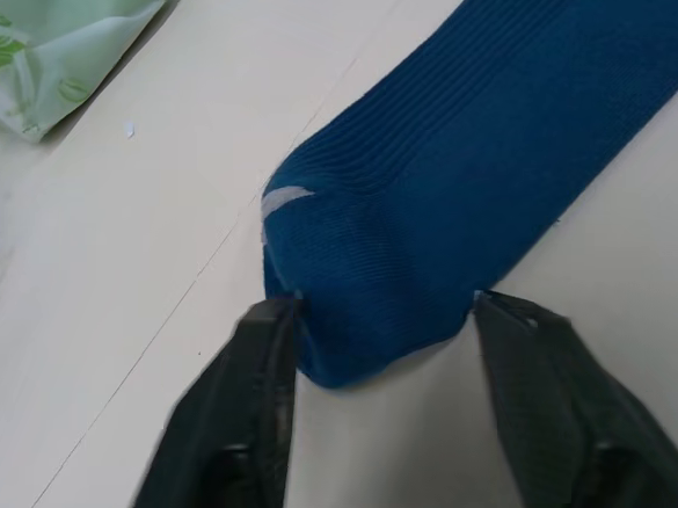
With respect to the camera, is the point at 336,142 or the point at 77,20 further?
the point at 77,20

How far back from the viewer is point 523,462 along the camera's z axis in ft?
0.235

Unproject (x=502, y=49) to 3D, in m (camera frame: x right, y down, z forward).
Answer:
(0.048, -0.060, 0.134)

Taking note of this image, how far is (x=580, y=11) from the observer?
0.128 meters

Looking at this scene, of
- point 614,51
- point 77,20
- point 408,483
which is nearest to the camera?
point 408,483

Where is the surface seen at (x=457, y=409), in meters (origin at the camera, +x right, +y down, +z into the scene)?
(0.024, 0.032, 0.094)

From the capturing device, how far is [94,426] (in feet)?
0.491

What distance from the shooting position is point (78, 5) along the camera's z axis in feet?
0.894

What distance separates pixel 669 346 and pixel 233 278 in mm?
118

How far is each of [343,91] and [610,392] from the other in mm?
143

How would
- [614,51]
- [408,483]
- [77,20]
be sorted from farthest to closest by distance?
[77,20], [614,51], [408,483]

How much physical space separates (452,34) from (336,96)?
0.048 meters

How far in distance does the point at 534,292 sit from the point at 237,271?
9.3 cm

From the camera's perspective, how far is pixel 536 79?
0.123 m

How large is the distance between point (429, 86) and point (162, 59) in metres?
0.215

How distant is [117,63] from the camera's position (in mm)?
317

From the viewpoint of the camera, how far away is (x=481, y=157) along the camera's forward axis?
116 millimetres

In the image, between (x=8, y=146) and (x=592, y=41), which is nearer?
(x=592, y=41)

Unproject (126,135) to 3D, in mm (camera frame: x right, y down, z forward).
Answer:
(-116, -65, 253)

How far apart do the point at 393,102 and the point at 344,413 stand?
0.274 feet

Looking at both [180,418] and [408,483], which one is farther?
[408,483]

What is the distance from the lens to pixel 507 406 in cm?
7.8

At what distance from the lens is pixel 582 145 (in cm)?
11.1
